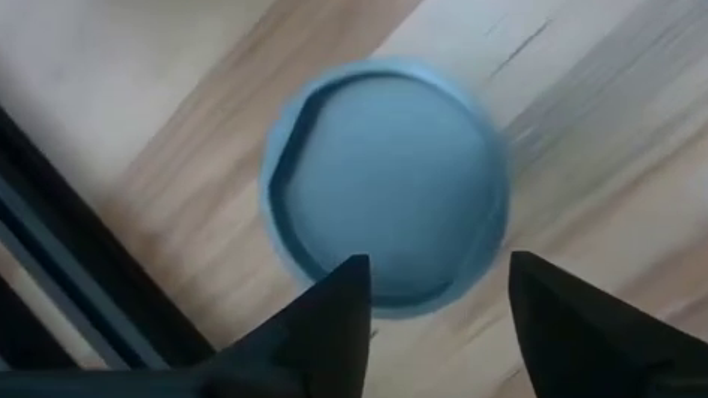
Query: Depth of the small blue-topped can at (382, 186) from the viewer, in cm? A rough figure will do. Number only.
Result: 13
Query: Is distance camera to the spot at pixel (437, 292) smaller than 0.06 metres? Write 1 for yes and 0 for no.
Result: 0
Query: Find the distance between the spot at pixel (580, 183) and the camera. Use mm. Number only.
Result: 135
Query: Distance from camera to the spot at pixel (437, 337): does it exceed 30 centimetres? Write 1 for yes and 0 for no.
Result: 0
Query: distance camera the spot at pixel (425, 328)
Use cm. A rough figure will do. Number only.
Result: 15
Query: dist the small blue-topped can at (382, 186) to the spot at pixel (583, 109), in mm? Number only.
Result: 61
